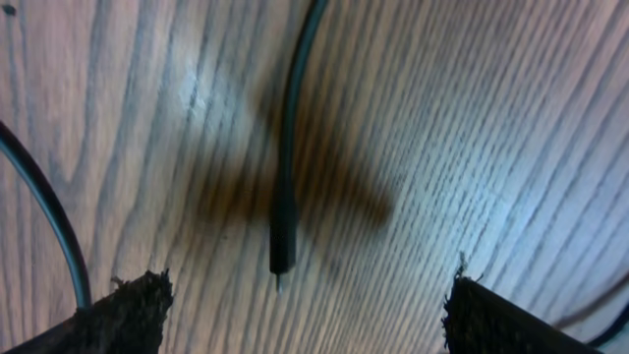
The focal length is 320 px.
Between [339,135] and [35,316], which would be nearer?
[339,135]

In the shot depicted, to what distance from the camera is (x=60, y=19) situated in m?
0.10

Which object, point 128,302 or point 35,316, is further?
point 35,316

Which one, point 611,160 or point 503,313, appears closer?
point 503,313

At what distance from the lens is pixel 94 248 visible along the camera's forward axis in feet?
0.40

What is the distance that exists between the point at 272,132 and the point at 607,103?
0.11 metres

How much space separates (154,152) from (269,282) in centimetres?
6.5

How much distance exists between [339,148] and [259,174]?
2.9 centimetres

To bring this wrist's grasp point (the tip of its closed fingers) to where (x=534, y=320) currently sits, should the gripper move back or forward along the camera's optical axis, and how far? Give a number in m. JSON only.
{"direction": "back", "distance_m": 0.027}

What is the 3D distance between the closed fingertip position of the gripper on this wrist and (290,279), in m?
0.03

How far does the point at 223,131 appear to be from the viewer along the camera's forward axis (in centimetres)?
10.8

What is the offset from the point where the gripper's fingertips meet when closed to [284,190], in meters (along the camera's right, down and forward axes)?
(-0.009, -0.030, 0.019)

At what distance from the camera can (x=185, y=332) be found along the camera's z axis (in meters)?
0.14

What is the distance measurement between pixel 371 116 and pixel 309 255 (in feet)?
0.19

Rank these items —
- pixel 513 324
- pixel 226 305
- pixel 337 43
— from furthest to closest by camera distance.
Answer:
1. pixel 226 305
2. pixel 337 43
3. pixel 513 324

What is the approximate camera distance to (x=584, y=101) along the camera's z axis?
10.5 centimetres

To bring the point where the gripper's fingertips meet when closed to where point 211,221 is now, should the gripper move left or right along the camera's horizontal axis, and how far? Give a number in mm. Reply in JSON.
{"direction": "left", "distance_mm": 37}

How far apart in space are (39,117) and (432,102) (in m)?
0.13

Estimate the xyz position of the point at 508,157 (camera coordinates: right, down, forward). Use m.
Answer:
(0.069, -0.006, 0.111)

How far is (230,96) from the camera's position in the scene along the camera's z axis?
0.343 ft

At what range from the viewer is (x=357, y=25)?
98mm

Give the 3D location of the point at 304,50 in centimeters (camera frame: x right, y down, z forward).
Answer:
(-0.2, -3.9, 9.9)

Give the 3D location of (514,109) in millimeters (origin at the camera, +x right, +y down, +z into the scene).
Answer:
(68, -22, 106)

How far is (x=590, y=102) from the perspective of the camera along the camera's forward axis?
0.10 m

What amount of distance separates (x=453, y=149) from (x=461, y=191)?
0.053 feet

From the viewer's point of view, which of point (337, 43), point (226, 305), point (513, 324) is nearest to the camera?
point (513, 324)

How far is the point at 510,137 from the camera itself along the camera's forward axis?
0.11 meters
